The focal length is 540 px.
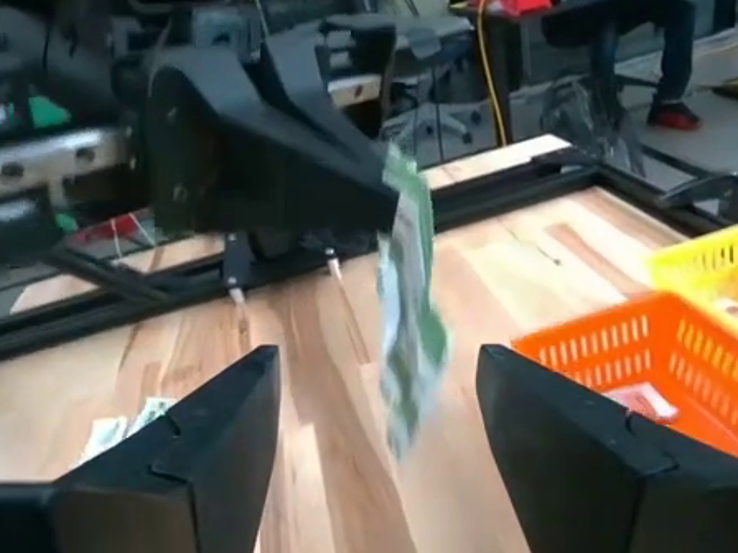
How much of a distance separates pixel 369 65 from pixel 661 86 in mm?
3288

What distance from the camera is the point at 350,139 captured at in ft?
0.517

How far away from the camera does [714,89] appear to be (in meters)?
3.065

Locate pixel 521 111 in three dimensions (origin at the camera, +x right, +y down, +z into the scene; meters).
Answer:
(0.844, -0.924, 3.027)

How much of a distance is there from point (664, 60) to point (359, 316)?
10.060ft

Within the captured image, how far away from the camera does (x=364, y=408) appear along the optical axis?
39.8 cm

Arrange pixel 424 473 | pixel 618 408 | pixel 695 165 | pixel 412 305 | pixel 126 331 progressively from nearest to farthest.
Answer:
pixel 618 408
pixel 412 305
pixel 424 473
pixel 126 331
pixel 695 165

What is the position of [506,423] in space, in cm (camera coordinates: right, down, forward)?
(2.3, 2.5, 9.3)

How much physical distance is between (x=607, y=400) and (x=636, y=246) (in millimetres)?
480

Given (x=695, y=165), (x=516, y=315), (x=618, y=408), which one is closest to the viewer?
(x=618, y=408)

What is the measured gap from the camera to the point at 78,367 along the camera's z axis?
0.518 m

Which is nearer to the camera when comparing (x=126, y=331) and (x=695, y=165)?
(x=126, y=331)

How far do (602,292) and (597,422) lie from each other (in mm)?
421

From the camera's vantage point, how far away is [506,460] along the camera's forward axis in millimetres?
93

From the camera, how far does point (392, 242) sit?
143mm

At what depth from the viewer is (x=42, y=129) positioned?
145mm

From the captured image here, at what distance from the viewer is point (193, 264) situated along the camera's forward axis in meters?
0.617

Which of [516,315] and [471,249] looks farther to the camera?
[471,249]

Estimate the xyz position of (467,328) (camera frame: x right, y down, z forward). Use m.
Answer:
(0.081, 0.044, 0.455)

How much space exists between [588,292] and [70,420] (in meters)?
0.462

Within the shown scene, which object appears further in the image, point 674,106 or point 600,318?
point 674,106

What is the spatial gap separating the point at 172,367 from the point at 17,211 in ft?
1.198

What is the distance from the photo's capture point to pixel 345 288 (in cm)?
54.5
